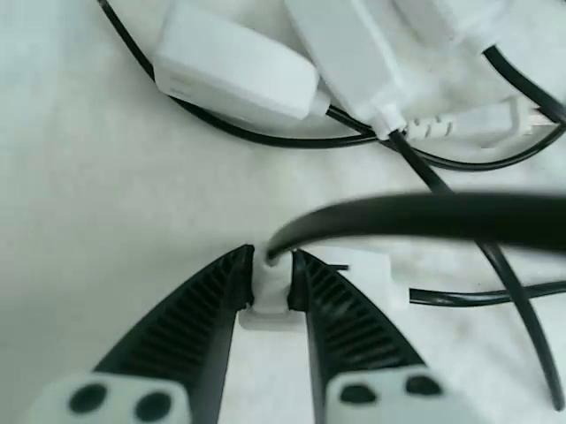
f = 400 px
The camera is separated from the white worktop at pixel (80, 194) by 13.3 cm.
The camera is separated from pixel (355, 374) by 8.1 cm.
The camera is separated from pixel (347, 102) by 11.5 cm.
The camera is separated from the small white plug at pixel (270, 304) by 12.2 cm.
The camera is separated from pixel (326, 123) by 13.9 cm.
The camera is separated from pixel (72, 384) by 7.3 cm.
